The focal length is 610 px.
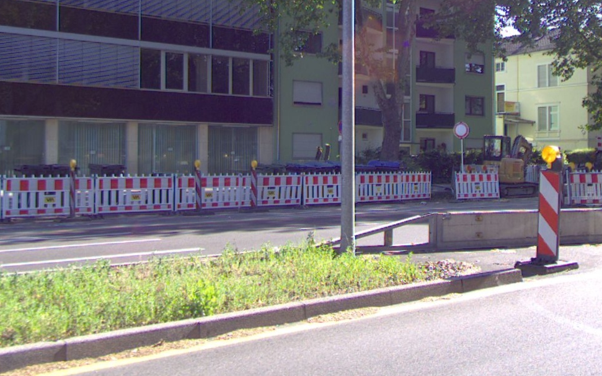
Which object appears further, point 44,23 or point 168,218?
point 44,23

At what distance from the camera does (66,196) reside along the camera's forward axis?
15021mm

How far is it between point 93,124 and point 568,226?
22418 mm

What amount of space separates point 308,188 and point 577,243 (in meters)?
10.9

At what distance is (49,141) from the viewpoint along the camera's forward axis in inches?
1020

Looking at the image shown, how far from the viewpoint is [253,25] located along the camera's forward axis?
83.5ft

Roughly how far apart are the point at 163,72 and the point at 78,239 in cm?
2590

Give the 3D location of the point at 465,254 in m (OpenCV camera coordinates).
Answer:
(2.20, 0.85, 8.34)

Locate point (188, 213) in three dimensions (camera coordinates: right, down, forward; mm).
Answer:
(-2977, 631, 16156)

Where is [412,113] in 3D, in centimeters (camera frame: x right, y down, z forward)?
(697, -454, 3830)

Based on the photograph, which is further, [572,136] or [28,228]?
[572,136]

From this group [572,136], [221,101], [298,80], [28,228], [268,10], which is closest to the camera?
[28,228]

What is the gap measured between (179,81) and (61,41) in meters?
10.5

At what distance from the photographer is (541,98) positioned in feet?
171

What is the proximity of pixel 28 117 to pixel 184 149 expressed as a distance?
24.3 feet

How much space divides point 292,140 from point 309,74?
3654 millimetres

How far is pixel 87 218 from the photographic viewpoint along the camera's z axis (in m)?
14.9

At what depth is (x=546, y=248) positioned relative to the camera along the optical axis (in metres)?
7.81

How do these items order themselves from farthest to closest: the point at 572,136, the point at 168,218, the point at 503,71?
the point at 503,71 → the point at 572,136 → the point at 168,218

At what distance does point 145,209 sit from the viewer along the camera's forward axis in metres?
17.1

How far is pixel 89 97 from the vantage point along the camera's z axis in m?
26.3

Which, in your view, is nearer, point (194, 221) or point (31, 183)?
point (194, 221)

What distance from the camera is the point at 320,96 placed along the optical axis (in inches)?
1340
